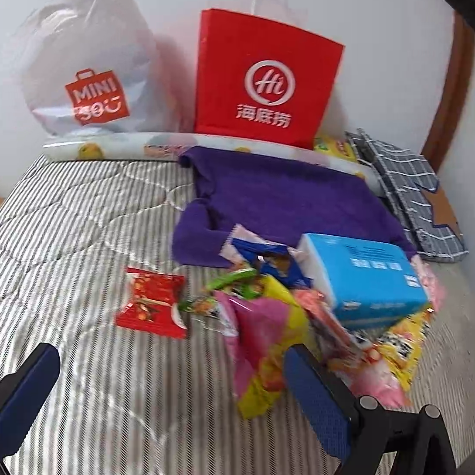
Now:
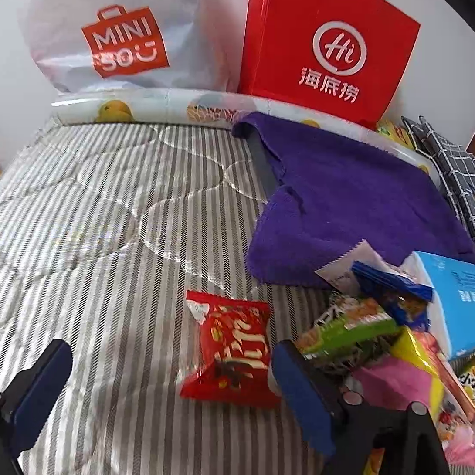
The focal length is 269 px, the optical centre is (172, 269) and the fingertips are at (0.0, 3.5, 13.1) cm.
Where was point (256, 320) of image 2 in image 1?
[167, 281]
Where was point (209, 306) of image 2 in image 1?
[138, 274]
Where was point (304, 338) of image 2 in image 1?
[202, 292]
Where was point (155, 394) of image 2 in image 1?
[104, 330]
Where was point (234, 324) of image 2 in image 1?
[152, 282]
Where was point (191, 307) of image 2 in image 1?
[129, 277]
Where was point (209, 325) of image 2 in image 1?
[135, 283]
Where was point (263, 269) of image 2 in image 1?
[181, 254]
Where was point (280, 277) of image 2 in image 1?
[195, 260]
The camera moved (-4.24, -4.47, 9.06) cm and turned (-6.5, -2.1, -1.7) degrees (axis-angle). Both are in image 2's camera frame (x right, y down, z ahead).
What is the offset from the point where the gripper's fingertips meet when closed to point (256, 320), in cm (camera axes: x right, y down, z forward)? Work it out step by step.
In image 1: (167, 281)
Lens distortion: small
Without the rotation = (167, 281) rotated by (6.5, 2.1, 1.7) degrees = (177, 250)
Shift in x = 177 - 256 = -79 px
Pixels from centre = 177 - 172 = 5 px
Depth = (focal length * move right - pixels from centre * move ahead) / shift = (269 * (-4.24) - 5 * 9.06) / (-79) = (-1140.56 - 45.3) / (-79) = -1185.86 / (-79) = 15.0 cm
Right of the camera: about 4.9 cm
Down from the camera: about 3.0 cm
From the fingertips = (right, down, depth) - fingertips = (4.9, 3.0, 15.0) - (0.0, 3.5, 13.1) = (4.9, -0.5, 1.9) cm
Would closing now pinch that exact spot? no
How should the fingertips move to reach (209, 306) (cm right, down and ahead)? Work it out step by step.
In image 1: (138, 274)
Lens distortion: small
Without the rotation = (138, 274) rotated by (6.5, 2.1, 1.7) degrees = (148, 243)
Shift in y = 243 - 306 = -63 px
Pixels from centre = 243 - 269 = -26 px
Depth = (focal length * move down - pixels from centre * move ahead) / shift = (269 * (-4.47) - (-26) * 9.06) / (-63) = (-1202.43 - (-235.56)) / (-63) = -966.87 / (-63) = 15.3 cm
Right of the camera = (x - centre x) * depth / focal length = (209 - 172) * 15.3 / 269 = 2.1 cm
Down from the camera = (y - centre y) * depth / focal length = (306 - 269) * 15.3 / 269 = 2.1 cm
From the fingertips = (right, down, depth) - fingertips = (2.1, 2.1, 15.3) - (0.0, 3.5, 13.1) = (2.1, -1.4, 2.2) cm
Would closing now pinch that exact spot? no
